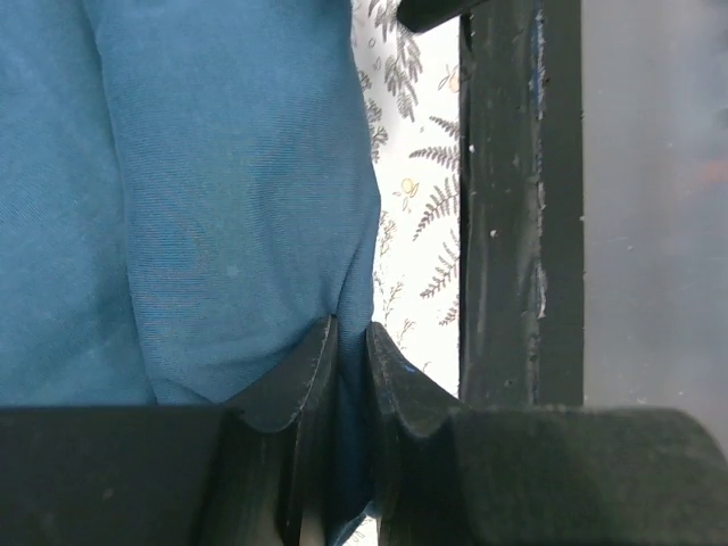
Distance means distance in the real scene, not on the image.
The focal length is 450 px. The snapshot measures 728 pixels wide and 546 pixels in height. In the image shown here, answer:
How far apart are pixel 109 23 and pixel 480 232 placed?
0.666 ft

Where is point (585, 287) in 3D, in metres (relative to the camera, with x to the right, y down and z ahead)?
(0.166, 0.007, 0.320)

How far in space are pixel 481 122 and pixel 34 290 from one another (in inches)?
9.45

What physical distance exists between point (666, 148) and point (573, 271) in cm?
20.9

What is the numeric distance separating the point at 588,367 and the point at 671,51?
34.0 centimetres

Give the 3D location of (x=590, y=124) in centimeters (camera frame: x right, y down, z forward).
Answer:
(18.0, -11.6, 33.6)

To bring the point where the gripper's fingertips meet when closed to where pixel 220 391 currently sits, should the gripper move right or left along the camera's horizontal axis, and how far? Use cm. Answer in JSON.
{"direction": "left", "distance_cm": 3.6}

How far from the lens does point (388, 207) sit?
0.22 meters

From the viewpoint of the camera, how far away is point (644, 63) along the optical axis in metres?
0.40

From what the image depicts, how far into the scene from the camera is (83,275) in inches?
4.99

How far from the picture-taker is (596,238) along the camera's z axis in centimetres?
33.3

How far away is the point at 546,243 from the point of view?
0.29 meters

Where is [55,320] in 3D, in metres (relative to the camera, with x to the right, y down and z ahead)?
(-0.084, 0.012, 0.124)

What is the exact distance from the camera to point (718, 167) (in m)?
0.50

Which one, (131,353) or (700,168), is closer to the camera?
(131,353)

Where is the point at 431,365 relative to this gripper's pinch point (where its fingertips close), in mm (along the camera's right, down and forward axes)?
(41, 28, 81)

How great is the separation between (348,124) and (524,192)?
174 millimetres

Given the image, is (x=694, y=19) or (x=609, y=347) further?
(x=694, y=19)

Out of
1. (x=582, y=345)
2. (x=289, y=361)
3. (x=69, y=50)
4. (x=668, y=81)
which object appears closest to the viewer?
(x=289, y=361)

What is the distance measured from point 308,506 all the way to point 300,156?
10.3cm

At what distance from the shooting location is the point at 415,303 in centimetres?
22.6

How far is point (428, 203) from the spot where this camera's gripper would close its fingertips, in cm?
11.0

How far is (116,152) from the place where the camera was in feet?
0.43

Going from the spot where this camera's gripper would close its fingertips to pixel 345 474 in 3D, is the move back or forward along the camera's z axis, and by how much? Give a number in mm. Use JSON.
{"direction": "back", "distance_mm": 27}

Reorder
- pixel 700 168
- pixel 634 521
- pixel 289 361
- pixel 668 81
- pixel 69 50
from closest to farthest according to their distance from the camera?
1. pixel 634 521
2. pixel 289 361
3. pixel 69 50
4. pixel 668 81
5. pixel 700 168

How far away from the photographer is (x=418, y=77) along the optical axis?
9.27 inches

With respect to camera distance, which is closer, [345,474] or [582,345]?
[345,474]
